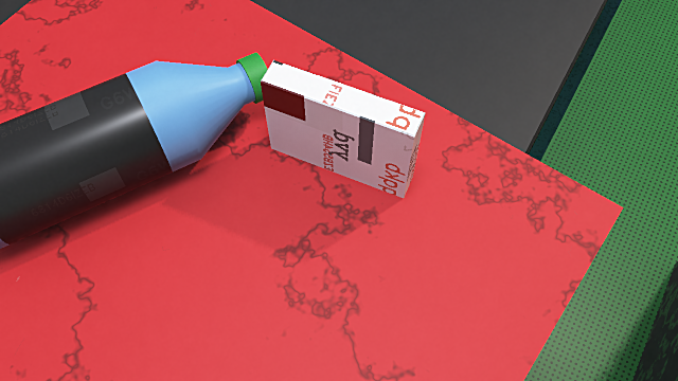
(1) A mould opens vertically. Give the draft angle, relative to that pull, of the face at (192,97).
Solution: 51 degrees
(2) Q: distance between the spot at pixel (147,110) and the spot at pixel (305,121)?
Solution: 9.1 centimetres
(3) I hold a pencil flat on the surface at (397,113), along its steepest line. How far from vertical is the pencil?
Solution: 90 degrees
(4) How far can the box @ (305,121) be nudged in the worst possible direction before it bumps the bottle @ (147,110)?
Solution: 0.7 centimetres
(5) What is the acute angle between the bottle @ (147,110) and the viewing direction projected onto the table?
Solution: 61 degrees
